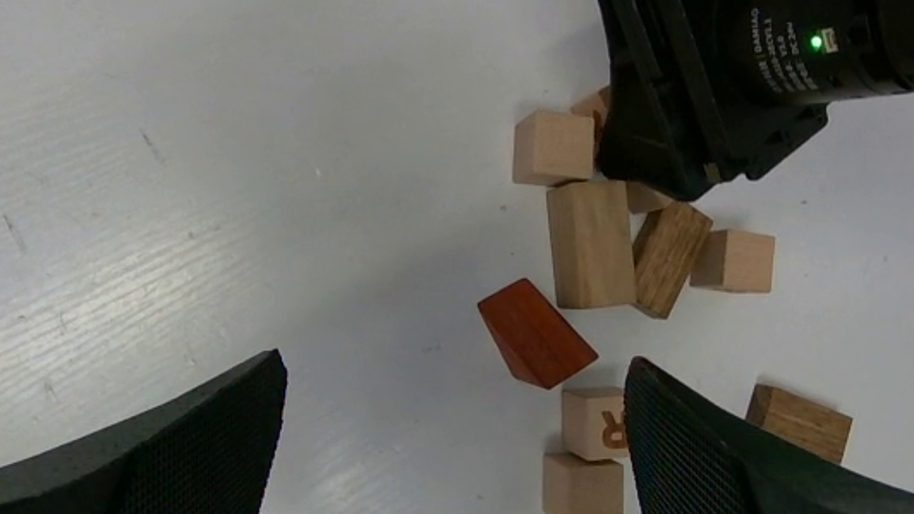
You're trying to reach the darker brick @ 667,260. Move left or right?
right
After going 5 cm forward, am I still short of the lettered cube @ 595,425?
Yes
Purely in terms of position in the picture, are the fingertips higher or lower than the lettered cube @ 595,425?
Higher
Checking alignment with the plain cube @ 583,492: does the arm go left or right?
right
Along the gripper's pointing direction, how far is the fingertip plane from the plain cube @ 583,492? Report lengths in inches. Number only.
1.8
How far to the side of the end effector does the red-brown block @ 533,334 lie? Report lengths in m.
right by 0.031
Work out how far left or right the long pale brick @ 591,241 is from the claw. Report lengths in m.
right by 0.058
